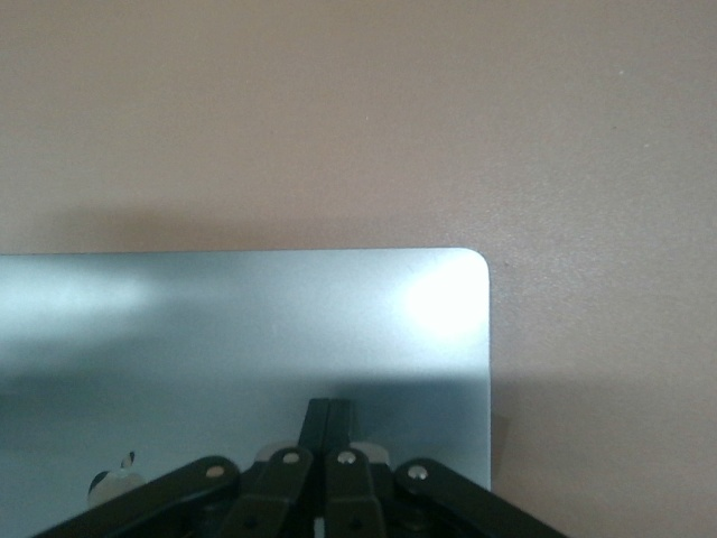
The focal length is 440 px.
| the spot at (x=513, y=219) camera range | 16.9cm |
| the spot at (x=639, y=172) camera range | 16.1cm |
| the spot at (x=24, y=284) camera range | 21.1cm |
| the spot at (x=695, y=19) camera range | 16.4cm |
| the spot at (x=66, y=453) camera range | 19.3cm |
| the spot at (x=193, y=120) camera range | 21.3cm |
